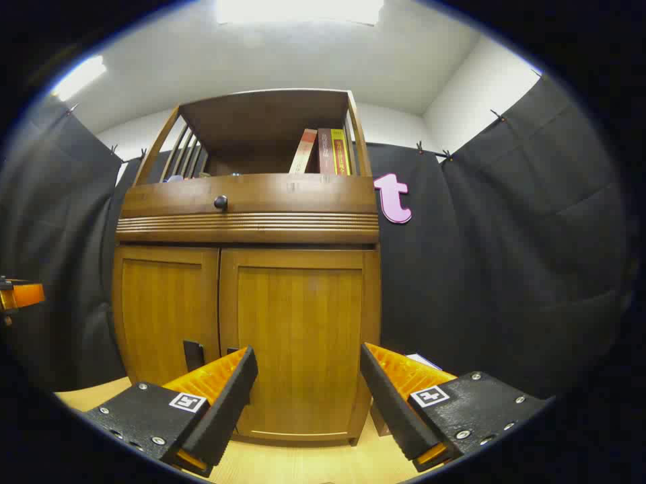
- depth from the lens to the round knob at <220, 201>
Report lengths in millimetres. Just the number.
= 343
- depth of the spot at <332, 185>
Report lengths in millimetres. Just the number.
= 403
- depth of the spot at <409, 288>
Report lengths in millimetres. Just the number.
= 952
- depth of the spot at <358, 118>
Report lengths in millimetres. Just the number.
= 528
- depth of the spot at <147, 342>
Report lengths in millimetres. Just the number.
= 271
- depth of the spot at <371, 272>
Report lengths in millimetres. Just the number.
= 358
